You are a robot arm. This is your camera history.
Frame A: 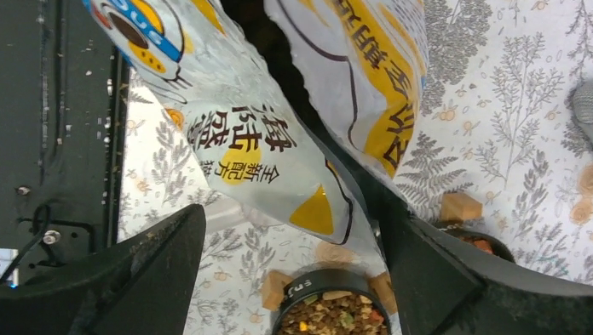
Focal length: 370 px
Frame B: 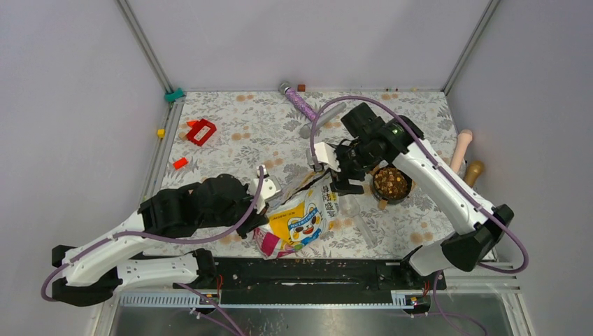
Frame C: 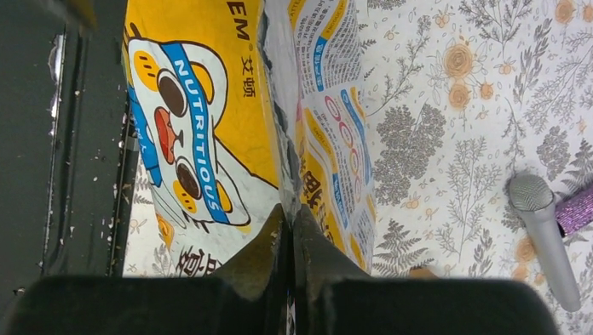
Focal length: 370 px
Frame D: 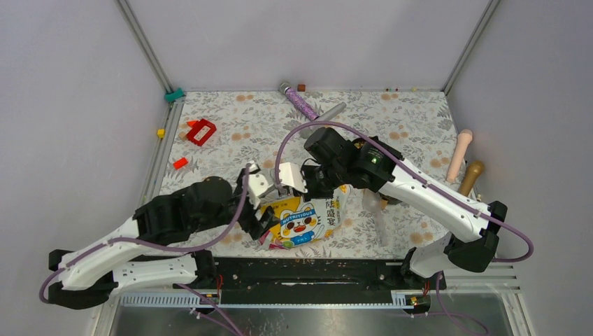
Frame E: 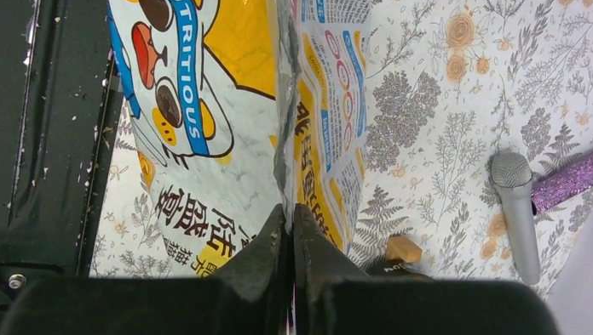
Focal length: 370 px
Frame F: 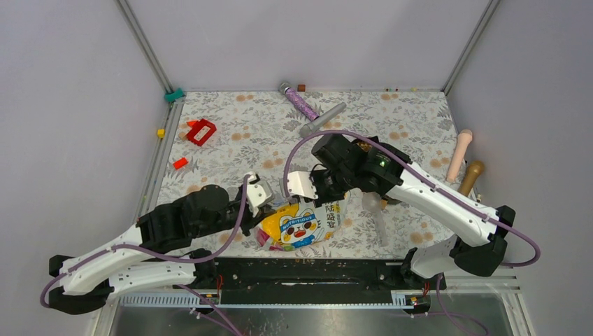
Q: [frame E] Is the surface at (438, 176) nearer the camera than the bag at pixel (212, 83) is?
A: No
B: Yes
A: A: No
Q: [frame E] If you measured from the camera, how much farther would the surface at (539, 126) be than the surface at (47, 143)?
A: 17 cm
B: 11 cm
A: A: 17 cm
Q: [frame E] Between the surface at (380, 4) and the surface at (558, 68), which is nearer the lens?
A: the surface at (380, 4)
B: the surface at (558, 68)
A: A: the surface at (380, 4)
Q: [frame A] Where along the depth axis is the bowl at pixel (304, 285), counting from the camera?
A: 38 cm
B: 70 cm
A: A: 38 cm
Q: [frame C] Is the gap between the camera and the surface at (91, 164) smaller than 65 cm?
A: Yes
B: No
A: A: Yes
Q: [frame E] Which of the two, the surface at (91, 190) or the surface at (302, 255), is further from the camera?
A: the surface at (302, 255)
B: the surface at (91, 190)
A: B: the surface at (91, 190)
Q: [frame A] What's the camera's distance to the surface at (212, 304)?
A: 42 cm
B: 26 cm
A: A: 42 cm
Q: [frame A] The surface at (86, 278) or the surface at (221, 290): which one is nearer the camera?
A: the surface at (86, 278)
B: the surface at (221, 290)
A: A: the surface at (86, 278)
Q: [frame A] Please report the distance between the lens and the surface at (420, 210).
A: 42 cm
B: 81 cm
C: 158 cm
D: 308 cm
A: A: 42 cm
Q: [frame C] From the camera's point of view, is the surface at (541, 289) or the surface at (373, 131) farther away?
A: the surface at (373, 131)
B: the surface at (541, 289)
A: B: the surface at (541, 289)
